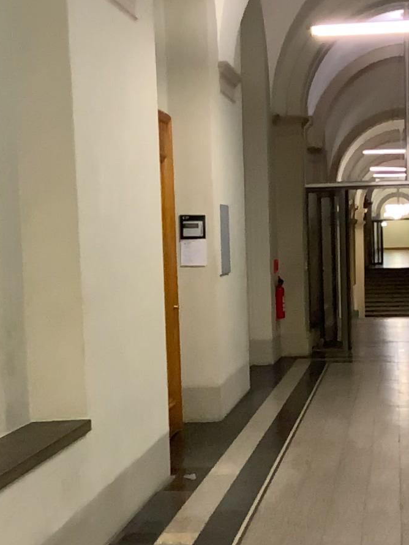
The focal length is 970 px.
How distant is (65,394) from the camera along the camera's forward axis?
4654 mm

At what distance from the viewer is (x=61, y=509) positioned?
4.39m

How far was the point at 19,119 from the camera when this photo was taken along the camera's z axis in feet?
15.1

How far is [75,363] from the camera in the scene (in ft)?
15.3

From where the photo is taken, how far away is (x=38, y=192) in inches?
182
